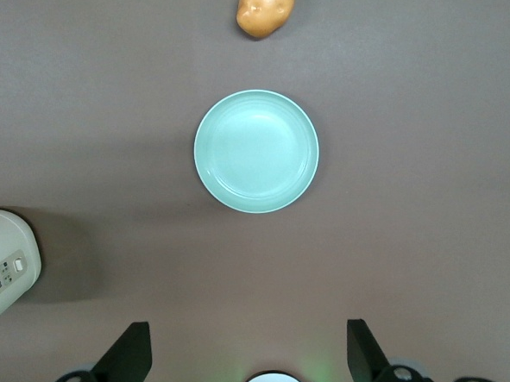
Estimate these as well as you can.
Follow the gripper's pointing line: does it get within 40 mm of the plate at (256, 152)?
No.

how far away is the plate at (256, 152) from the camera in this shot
Around 545 mm.

